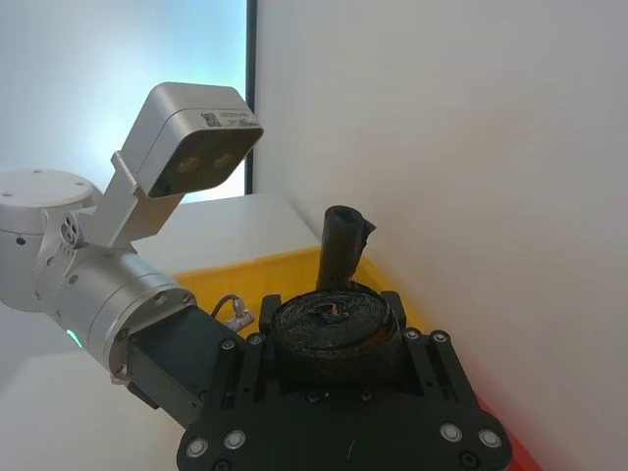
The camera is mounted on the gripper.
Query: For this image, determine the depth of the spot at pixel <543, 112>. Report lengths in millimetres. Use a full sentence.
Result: The camera's distance to the spot at pixel <543, 112> comes out to 290mm.
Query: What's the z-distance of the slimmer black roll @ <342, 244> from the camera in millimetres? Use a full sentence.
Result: By my estimate, the slimmer black roll @ <342, 244> is 392mm from the camera.
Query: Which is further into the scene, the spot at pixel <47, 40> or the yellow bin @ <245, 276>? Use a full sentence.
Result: Between the yellow bin @ <245, 276> and the spot at pixel <47, 40>, the one that lies farther from the camera is the spot at pixel <47, 40>.
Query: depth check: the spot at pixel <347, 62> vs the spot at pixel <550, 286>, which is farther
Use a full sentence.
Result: Of the spot at pixel <347, 62> and the spot at pixel <550, 286>, the more remote from the camera is the spot at pixel <347, 62>.
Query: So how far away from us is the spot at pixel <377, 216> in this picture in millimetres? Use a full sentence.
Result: The spot at pixel <377, 216> lies at roughly 505mm from the camera.
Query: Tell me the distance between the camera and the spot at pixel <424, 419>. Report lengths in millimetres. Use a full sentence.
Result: Along the camera's viewing axis, the spot at pixel <424, 419> is 106mm out.
